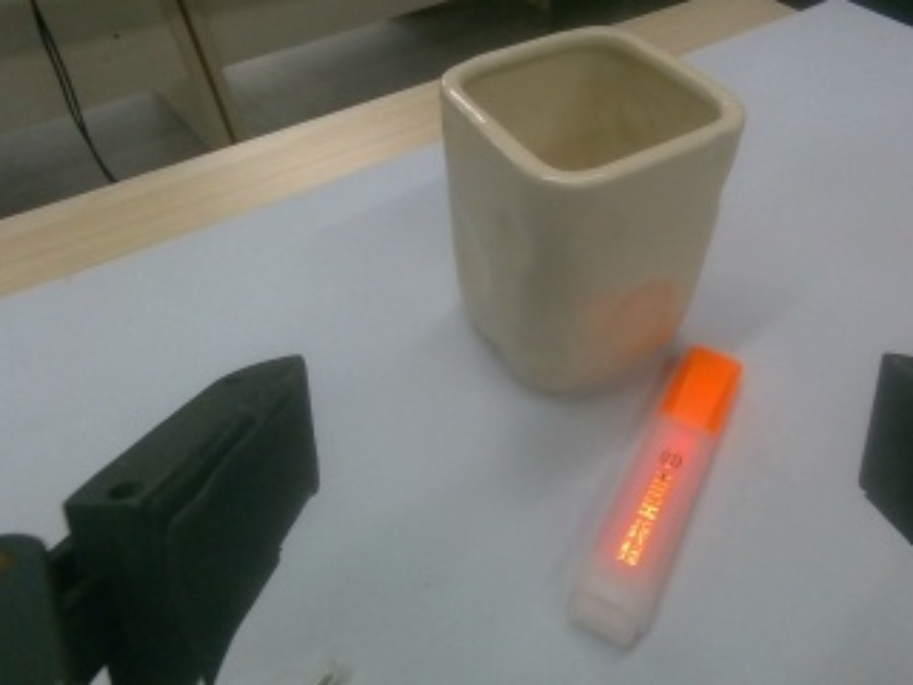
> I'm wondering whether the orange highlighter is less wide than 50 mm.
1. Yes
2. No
1.
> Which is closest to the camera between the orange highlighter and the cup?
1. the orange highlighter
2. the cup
1.
